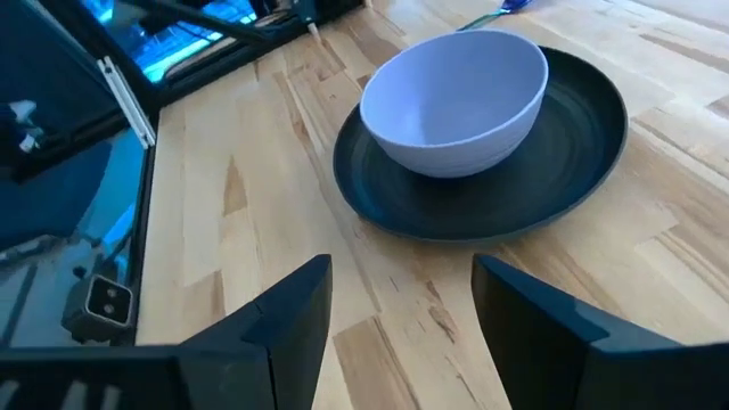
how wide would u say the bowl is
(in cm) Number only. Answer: 14.5
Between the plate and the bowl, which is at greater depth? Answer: bowl
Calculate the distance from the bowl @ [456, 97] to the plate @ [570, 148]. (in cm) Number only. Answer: 11.7
